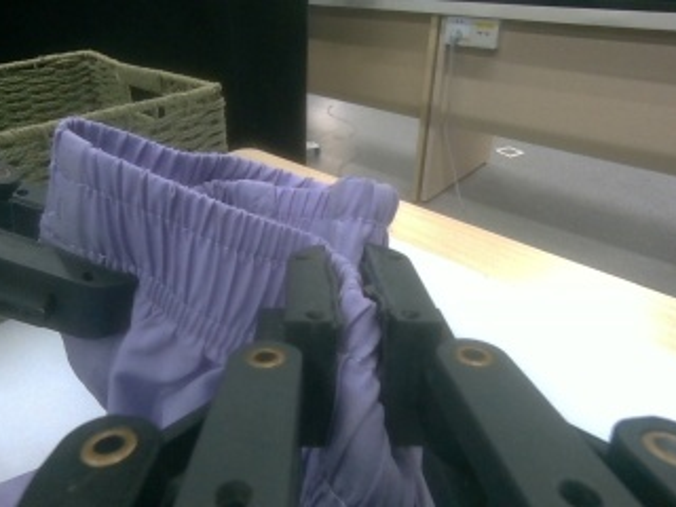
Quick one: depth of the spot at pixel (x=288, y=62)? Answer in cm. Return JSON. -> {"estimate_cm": 133.4}
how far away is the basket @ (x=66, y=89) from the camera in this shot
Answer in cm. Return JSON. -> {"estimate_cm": 49.3}
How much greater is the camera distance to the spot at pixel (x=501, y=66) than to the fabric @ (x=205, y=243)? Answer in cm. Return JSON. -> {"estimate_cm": 137.9}
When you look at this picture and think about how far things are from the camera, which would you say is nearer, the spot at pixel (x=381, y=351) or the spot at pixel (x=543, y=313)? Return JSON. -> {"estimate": "spot at pixel (x=381, y=351)"}
